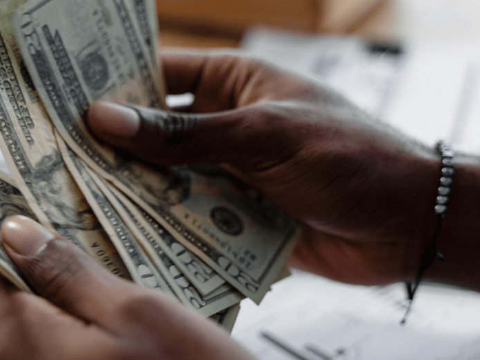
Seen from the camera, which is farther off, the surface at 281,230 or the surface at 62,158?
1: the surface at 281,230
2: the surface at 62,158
1: the surface at 281,230
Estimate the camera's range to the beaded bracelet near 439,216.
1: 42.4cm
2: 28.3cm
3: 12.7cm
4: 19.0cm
2: 28.3cm
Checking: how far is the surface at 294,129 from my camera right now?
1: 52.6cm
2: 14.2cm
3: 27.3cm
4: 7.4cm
3: 27.3cm
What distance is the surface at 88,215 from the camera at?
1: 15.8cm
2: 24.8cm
2: 24.8cm
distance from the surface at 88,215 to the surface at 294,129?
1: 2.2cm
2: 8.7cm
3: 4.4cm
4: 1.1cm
2: 8.7cm
